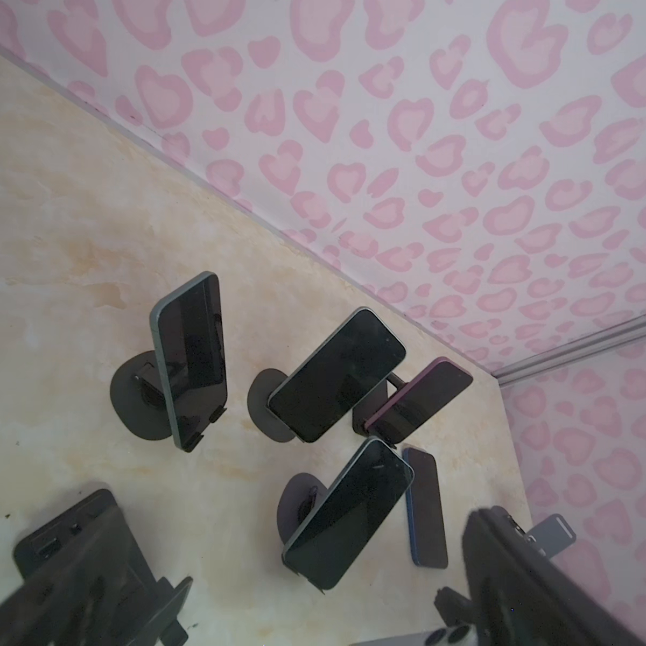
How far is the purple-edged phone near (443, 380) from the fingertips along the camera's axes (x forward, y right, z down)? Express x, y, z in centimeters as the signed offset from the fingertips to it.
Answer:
(36.5, 19.0, 1.8)
